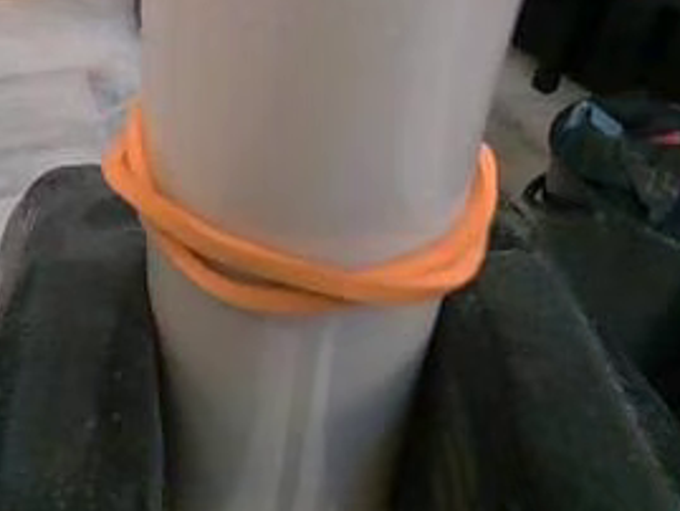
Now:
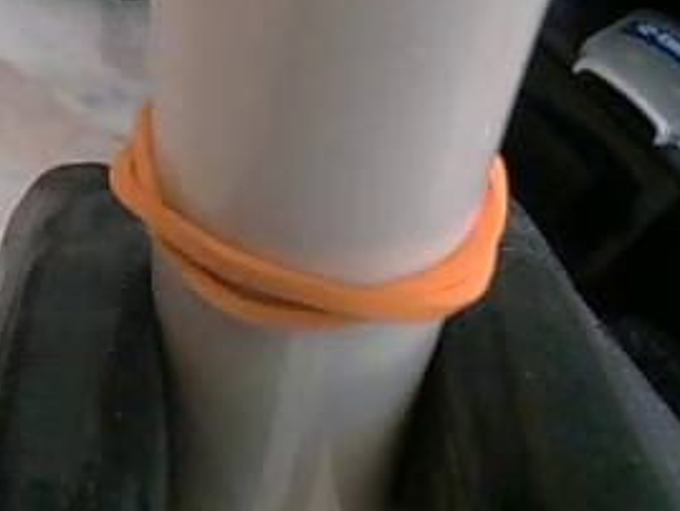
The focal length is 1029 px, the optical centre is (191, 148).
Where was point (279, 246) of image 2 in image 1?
moved
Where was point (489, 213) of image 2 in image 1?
on the gripper
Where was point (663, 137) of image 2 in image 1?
out of view
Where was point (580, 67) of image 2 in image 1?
out of view
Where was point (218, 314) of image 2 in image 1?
on the gripper
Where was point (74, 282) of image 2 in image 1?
on the gripper
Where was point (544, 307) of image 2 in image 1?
on the gripper
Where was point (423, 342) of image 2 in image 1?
on the gripper
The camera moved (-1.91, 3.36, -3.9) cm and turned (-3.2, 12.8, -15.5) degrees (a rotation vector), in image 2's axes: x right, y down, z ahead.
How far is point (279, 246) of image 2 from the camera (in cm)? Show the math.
Match in image 1: it moved, so can't triangulate
Depth ≈ 6.1 cm
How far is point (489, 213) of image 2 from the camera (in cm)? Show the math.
Match in image 1: it moves with the camera, so can't triangulate
Depth ≈ 6.6 cm
